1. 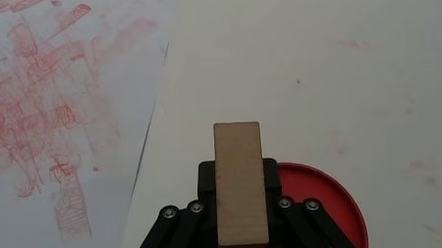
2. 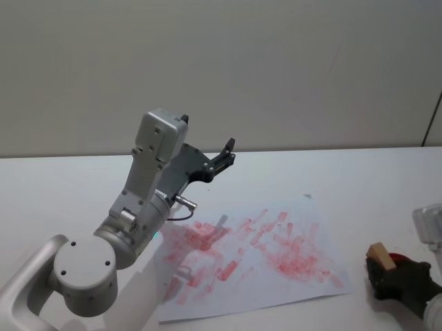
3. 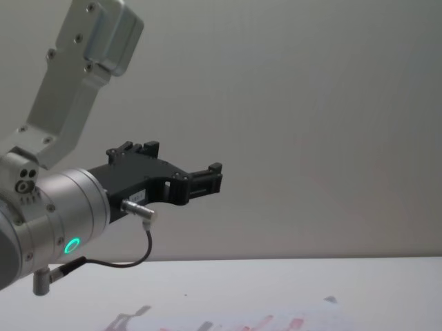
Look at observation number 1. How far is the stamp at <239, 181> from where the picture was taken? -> About 14.2cm from the camera.
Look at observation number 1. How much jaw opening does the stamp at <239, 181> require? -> Looks like 1.8cm.
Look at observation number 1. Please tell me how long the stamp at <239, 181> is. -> Approximately 4.5cm.
